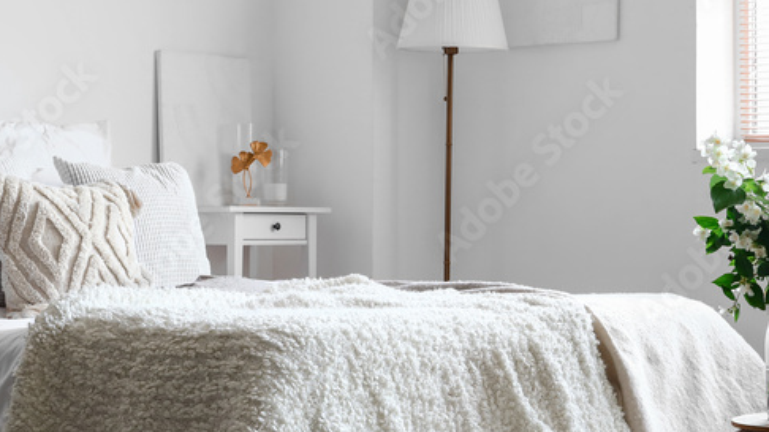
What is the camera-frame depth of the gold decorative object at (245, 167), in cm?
497.7
